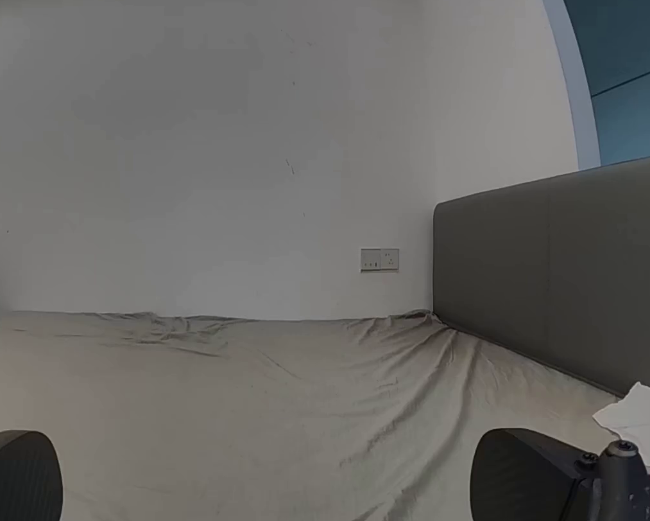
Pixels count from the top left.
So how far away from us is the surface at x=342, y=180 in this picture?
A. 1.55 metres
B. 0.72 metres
A.

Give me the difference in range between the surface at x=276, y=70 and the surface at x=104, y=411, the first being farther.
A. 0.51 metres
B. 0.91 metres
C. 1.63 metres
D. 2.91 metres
B.

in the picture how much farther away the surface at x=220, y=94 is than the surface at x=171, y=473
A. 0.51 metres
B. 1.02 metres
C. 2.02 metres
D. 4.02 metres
B.

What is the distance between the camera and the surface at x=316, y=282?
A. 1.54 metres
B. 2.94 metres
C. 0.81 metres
A.

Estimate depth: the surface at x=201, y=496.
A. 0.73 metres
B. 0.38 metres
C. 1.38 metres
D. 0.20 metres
B.

